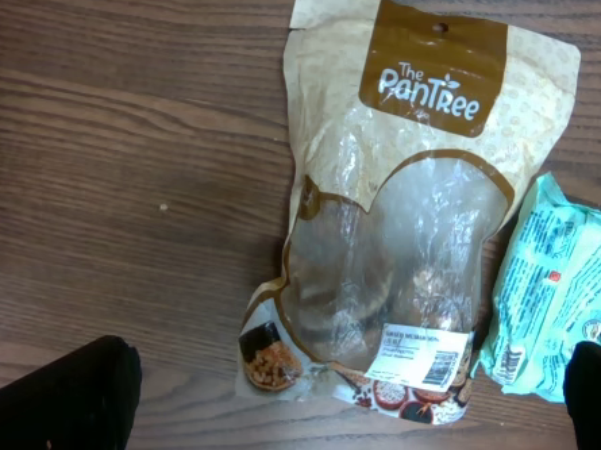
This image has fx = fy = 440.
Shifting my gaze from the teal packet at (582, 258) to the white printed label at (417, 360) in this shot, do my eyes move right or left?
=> left
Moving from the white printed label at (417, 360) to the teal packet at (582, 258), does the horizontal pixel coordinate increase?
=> yes
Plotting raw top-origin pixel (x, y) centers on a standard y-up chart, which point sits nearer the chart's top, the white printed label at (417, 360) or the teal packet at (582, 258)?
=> the white printed label
